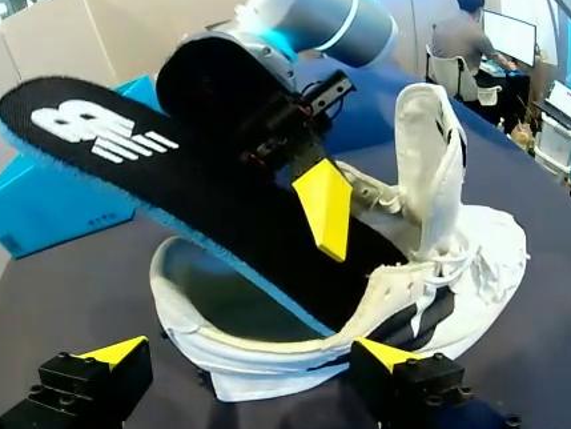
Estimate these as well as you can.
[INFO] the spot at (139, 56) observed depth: 194 cm
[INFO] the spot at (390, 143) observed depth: 39 cm
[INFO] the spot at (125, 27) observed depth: 173 cm
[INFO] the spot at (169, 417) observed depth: 16 cm
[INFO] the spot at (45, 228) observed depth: 32 cm
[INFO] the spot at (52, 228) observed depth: 33 cm
